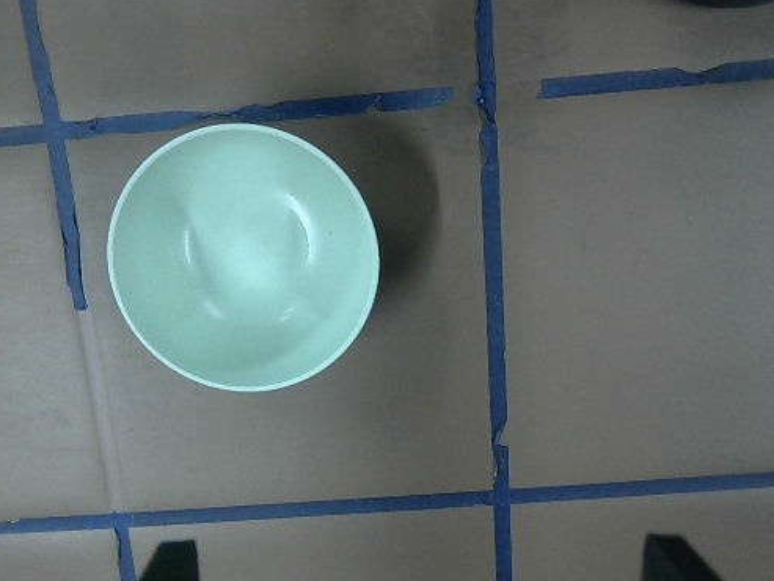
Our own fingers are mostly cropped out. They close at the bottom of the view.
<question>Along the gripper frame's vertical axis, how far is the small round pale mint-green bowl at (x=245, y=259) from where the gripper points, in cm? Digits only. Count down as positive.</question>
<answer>-5.3</answer>
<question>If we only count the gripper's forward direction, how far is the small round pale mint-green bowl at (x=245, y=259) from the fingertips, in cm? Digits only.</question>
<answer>25.4</answer>
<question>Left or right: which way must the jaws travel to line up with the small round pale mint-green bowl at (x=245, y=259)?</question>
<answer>left</answer>
